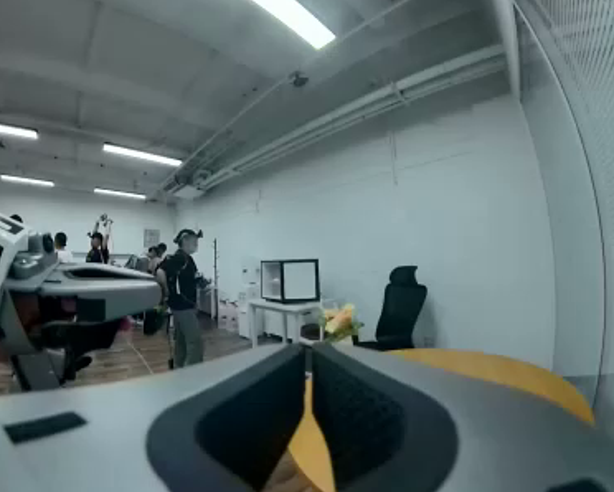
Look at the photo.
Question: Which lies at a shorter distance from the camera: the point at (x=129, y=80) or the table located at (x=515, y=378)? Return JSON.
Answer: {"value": "table located at (x=515, y=378)"}

